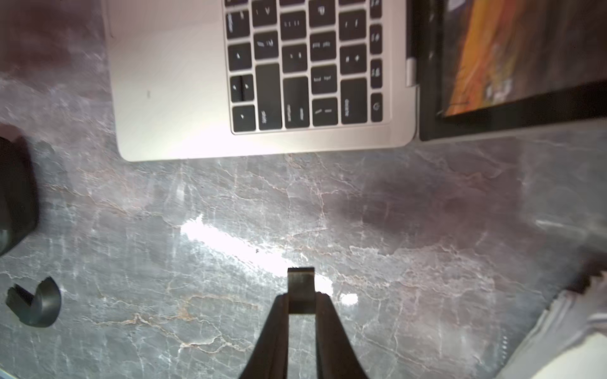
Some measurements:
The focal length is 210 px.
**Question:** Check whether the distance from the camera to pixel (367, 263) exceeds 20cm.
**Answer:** no

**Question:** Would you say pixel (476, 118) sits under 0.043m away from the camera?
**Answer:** no

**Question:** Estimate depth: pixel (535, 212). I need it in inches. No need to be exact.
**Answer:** Close to 5in.

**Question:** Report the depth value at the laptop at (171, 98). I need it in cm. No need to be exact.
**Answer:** The depth is 15cm.

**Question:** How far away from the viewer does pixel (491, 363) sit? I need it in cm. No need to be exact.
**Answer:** Somewhere near 15cm.

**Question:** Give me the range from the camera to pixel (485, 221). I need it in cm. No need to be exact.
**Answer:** 14cm from the camera.

